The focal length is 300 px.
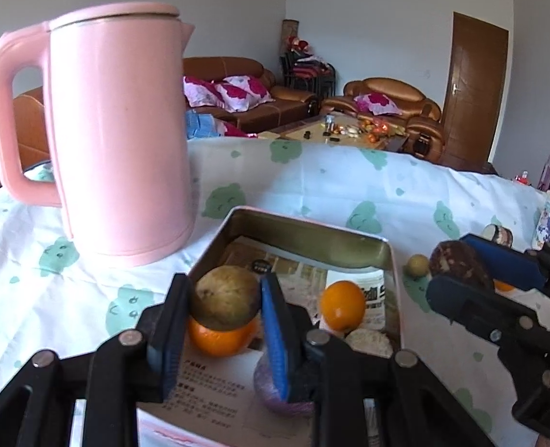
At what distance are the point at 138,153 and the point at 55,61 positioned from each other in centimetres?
10.4

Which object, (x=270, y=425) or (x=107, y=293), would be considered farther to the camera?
(x=107, y=293)

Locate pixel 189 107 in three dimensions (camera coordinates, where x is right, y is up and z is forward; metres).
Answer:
(-0.636, 0.890, 2.056)

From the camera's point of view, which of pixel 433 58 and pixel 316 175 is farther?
pixel 433 58

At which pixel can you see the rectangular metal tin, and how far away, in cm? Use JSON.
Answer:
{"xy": [306, 233], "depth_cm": 27.0}

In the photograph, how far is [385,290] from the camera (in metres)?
0.230

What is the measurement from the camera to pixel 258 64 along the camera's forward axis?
332.7cm

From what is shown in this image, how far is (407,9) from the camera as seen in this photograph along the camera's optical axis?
9.890ft

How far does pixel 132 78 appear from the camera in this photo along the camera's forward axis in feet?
0.595

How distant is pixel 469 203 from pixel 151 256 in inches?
17.90

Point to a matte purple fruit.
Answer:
(273, 399)

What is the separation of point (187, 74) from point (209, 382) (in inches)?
108.94

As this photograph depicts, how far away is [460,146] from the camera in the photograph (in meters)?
3.548

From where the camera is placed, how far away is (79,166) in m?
0.197

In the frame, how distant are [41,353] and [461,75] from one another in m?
4.582

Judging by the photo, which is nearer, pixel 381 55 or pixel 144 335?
pixel 144 335

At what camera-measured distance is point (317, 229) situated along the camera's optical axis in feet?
0.869

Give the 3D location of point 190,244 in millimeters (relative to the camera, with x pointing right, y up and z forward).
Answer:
(-85, -22, 290)

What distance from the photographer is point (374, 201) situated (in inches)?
15.07
